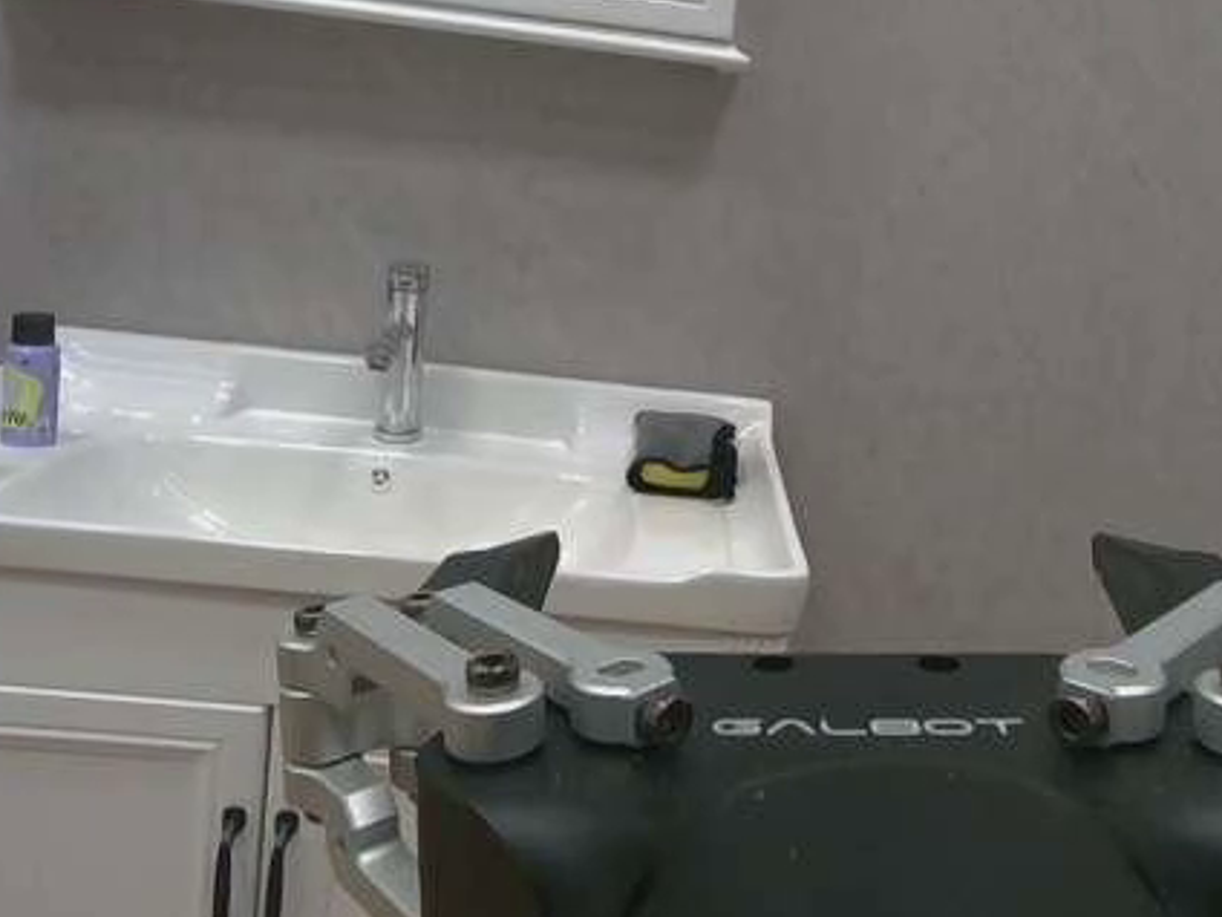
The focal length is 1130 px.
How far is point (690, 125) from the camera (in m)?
1.252
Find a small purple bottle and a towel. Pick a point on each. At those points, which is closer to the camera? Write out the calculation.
Small purple bottle: pixel (33, 382), depth ≈ 102.0 cm
Towel: pixel (681, 451), depth ≈ 113.8 cm
Compare the depths: 102.0 < 113.8
Closer: small purple bottle
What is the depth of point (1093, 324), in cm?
132.0
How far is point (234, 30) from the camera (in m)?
1.195
